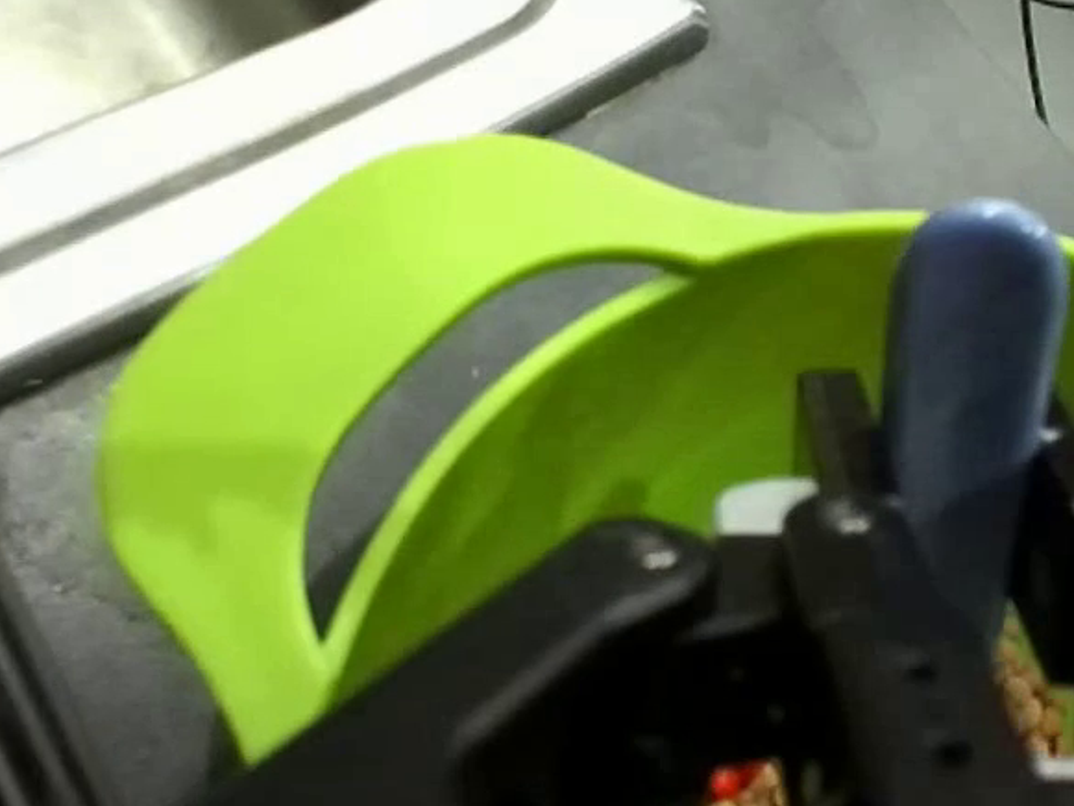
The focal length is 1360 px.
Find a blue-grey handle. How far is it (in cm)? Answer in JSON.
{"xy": [984, 276], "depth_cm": 14.4}
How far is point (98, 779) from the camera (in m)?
0.222
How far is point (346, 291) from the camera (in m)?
0.185
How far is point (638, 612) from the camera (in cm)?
11.1
